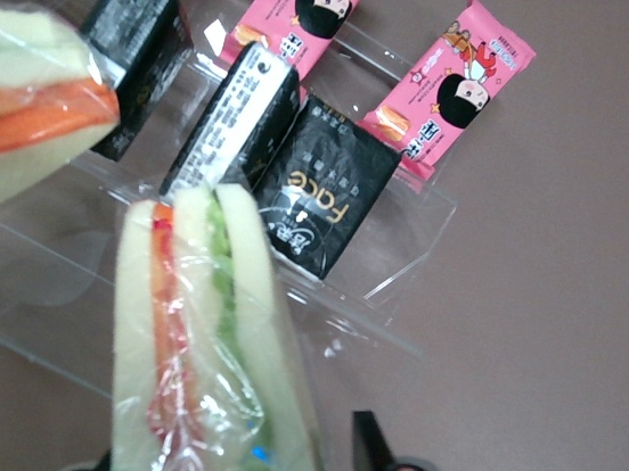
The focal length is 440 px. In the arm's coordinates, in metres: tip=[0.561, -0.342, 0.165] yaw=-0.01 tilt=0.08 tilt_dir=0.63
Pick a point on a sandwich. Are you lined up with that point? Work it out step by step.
Sandwich: pixel (209, 397)
Where the gripper would land: (260, 424)
Offset right in the image ~ -0.012 m
Offset up in the image ~ 0.025 m
Image right, in the arm's axes = (cos(yaw), sin(yaw)) = (cos(-0.01), sin(-0.01)) = (1.000, -0.010)
Image up, in the arm's axes = (-sin(yaw), cos(yaw)) = (0.010, 1.000)
Move = offset right * image right + offset up * image up = -0.012 * (1.000, -0.010) + 0.025 * (0.010, 1.000) = (-0.012, 0.025) m
Goal = tip + move = (0.561, -0.342) + (-0.012, 0.025) = (0.549, -0.317) m
Length of the move = sqrt((-0.012)**2 + 0.025**2) = 0.028 m
Lined up (within 0.02 m)? 0.028 >= 0.02, so no
